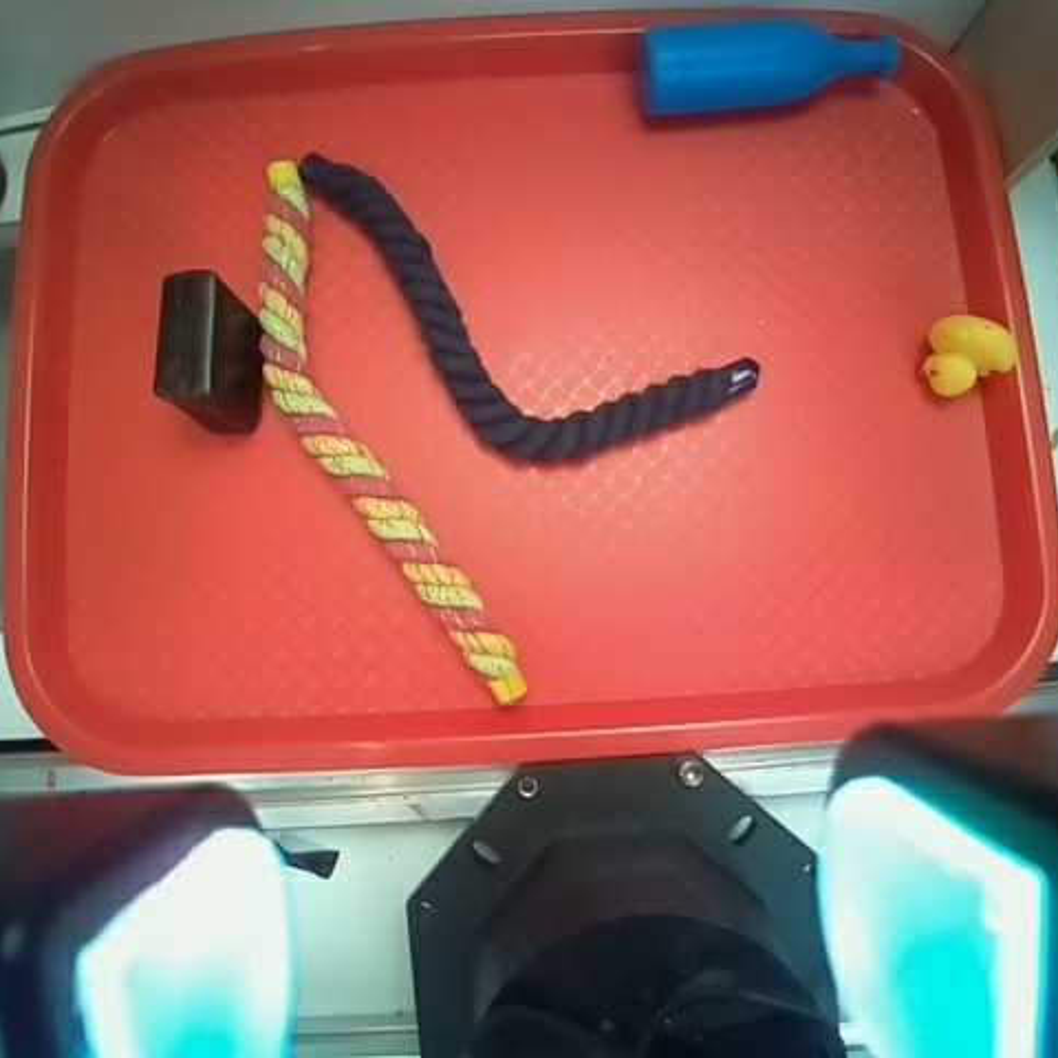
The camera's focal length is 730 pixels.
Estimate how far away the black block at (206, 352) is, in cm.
27.5
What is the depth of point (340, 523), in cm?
28.8
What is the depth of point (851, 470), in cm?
29.4
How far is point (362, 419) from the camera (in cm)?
29.1
